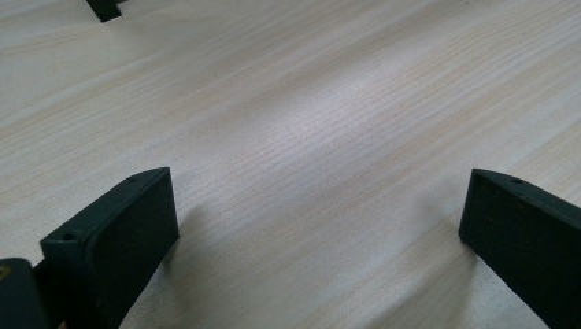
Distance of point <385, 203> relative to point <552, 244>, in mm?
64 millimeters.
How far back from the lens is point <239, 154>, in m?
0.137 meters.
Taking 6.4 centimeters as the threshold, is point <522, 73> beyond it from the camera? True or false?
True.
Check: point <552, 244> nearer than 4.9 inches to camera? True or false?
True.
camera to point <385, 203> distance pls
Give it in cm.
12.6 centimeters.
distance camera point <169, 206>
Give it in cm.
8.9 centimeters.
